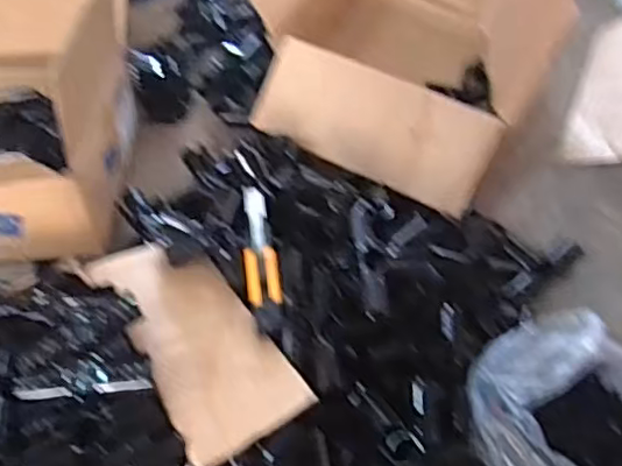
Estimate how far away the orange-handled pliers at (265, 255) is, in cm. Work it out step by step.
Edge pixels: (254, 187), (266, 307)
Actual size parallel to the image plane ≈ 13.9 cm
Size in the image = sqrt((266 - 254)^2 + (307 - 187)^2) = 121 px
Focal length ≈ 700 px
Depth = focal length * actual size / size in the image = 700 * 13.9 / 121 = 80.4 cm
